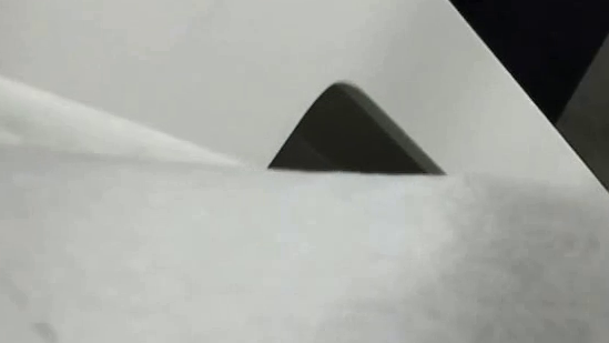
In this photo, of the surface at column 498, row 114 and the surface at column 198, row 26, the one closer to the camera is the surface at column 198, row 26.
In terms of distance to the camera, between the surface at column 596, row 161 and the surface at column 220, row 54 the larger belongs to the surface at column 596, row 161.
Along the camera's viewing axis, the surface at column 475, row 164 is 50.2 cm out.
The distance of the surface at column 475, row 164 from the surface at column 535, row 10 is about 124.4 cm.
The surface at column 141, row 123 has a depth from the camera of 39.2 cm.
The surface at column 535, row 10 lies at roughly 164.3 cm from the camera.
